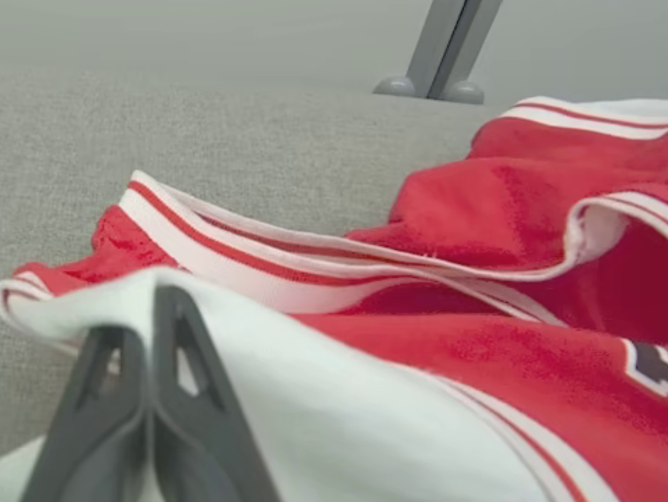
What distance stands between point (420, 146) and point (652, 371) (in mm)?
188

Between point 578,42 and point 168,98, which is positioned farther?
point 578,42

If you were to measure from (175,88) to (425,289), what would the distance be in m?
0.201

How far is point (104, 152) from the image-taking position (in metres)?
0.284

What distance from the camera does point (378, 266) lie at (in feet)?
0.697

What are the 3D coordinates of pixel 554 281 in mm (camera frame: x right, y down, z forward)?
(62, 9, 216)

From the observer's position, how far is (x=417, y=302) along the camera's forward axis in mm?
213

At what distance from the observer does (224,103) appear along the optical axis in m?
0.348

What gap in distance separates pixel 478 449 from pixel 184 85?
272 mm

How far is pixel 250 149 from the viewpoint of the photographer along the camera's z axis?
12.22 inches

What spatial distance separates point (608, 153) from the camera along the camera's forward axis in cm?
25.3

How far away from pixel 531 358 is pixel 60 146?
0.675 feet

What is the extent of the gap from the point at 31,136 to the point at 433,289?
0.607 feet

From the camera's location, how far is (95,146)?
0.286 metres

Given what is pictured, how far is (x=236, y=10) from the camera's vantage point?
0.620 metres

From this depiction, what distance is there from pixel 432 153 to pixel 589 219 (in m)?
0.140

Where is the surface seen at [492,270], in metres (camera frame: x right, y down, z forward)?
(0.044, 0.006, 0.214)

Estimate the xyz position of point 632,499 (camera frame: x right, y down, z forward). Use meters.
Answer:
(0.058, 0.050, 0.152)

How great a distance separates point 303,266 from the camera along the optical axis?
206mm
